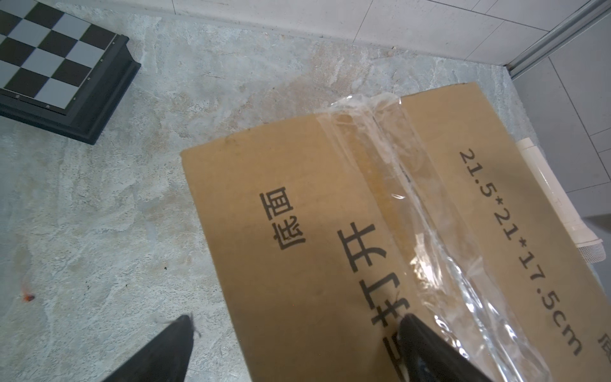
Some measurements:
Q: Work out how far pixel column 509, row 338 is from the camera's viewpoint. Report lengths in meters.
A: 0.106 meters
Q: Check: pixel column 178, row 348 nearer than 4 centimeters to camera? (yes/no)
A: No
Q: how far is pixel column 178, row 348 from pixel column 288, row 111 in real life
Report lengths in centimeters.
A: 31.7 centimeters
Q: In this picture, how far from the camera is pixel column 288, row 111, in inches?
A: 13.2 inches
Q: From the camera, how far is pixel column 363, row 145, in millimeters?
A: 116 millimeters
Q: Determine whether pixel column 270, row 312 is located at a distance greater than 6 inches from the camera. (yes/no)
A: No
